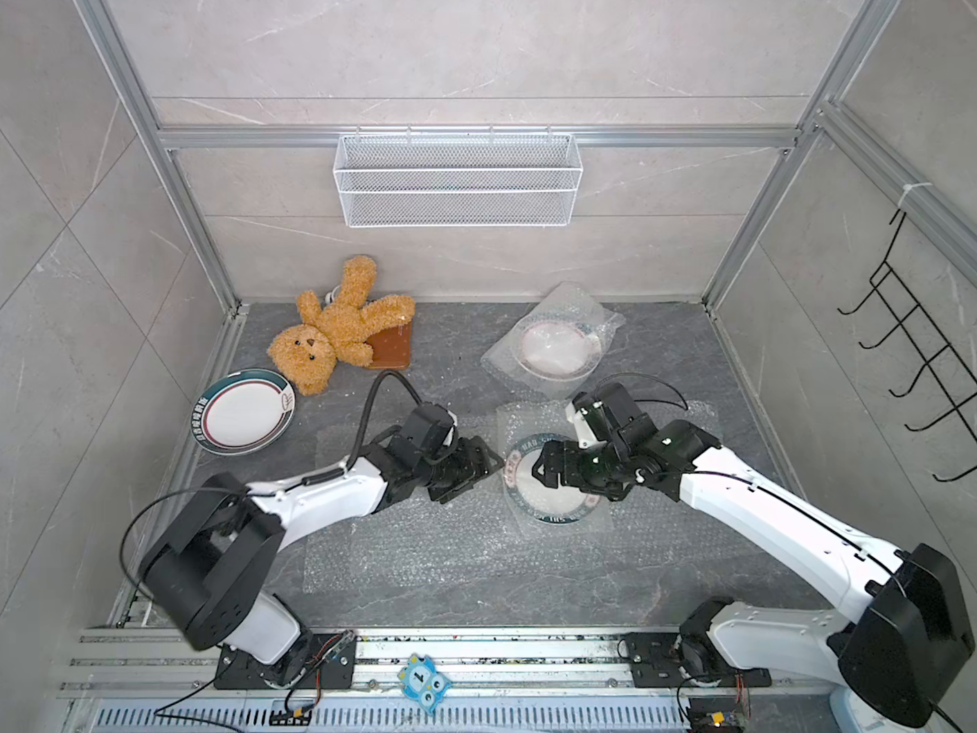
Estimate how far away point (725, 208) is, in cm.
107.2
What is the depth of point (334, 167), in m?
0.862
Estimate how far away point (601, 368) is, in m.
1.100
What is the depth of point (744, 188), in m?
1.037
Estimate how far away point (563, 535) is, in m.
0.861
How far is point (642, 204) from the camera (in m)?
1.066
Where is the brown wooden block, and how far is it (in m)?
(392, 345), 1.107 m
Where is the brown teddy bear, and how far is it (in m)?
(307, 357), 1.019 m
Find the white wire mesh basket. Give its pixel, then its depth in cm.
(511, 188), 89.6 cm
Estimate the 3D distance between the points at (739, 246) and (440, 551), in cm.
91.4
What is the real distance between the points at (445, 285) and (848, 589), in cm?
95.2
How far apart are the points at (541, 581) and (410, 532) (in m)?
0.231
